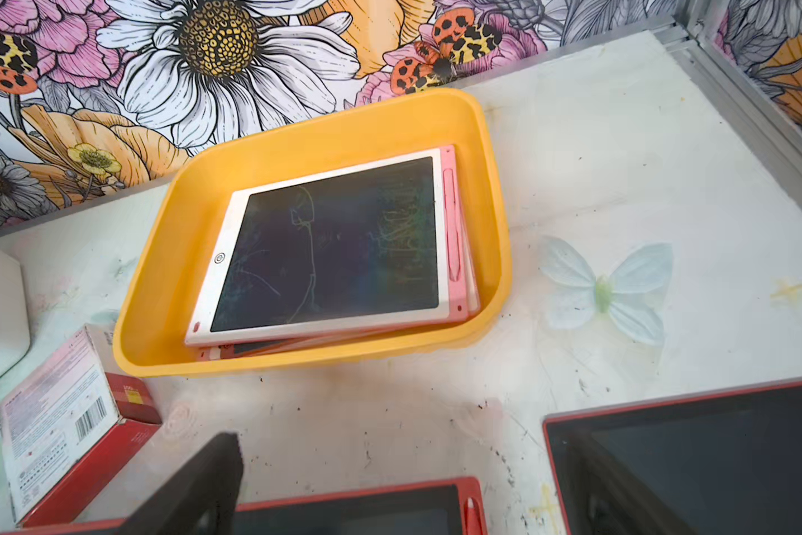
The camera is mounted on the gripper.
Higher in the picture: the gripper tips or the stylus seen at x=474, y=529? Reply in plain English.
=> The gripper tips are higher in the picture.
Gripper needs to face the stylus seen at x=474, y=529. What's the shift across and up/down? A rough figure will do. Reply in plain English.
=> Shift 0.04 m right and 0.13 m down.
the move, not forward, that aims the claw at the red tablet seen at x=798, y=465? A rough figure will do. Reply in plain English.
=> I'd say 0.25 m right and 0.14 m down.
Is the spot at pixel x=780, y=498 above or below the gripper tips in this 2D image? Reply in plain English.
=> The spot at pixel x=780, y=498 appears below the gripper tips in the 2D image.
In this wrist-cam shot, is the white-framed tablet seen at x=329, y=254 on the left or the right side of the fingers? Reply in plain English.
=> left
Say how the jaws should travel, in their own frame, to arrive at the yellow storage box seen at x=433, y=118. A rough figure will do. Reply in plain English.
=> About 0.03 m right, 0.01 m up and 0.35 m forward.
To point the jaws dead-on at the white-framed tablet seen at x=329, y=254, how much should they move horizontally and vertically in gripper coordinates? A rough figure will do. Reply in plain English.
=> To line the gripper up with the white-framed tablet seen at x=329, y=254 in its own frame, it should move 0.08 m left and 0.10 m down.
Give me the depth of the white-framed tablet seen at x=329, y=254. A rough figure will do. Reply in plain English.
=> 0.38 m from the camera.
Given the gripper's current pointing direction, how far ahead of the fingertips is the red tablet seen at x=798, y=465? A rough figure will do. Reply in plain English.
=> 0.09 m in the pointing direction.
